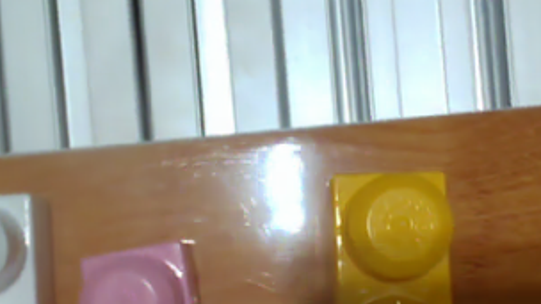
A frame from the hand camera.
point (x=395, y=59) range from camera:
261 millimetres.
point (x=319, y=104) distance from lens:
261 millimetres.
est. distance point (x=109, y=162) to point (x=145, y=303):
59 millimetres.
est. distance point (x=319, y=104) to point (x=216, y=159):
38 millimetres.
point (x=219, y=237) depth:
255 millimetres.
